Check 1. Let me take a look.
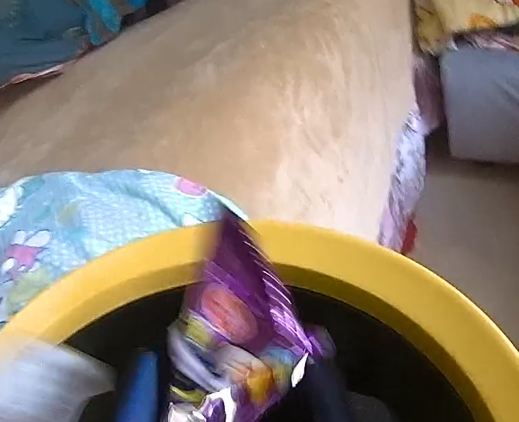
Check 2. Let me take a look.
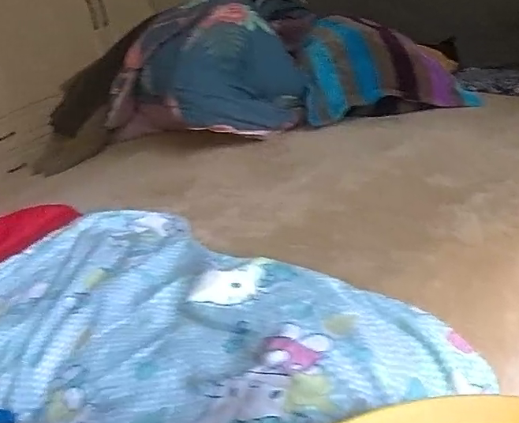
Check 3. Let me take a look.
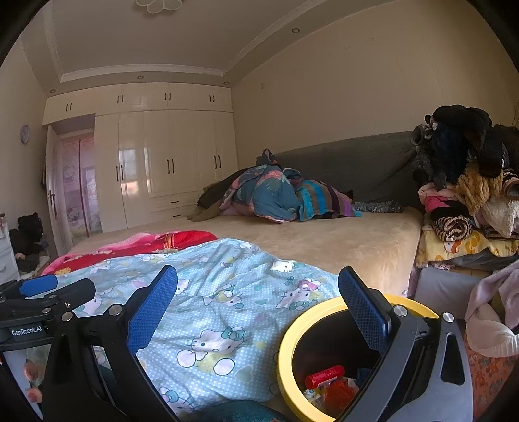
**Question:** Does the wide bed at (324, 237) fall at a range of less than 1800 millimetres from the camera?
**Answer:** yep

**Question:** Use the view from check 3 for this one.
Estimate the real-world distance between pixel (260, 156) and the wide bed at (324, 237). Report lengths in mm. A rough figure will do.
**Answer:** 2058 millimetres

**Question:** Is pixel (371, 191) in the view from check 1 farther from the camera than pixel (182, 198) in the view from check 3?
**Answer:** nope

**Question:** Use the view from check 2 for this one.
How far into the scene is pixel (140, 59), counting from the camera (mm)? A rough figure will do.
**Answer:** 1421 millimetres

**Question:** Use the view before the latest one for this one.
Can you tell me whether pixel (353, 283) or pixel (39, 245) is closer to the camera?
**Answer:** pixel (353, 283)

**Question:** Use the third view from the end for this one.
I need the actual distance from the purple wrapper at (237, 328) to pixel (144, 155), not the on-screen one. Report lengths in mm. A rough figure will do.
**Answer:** 290 millimetres

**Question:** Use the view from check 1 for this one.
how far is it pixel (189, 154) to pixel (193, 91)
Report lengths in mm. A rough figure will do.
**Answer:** 106 millimetres

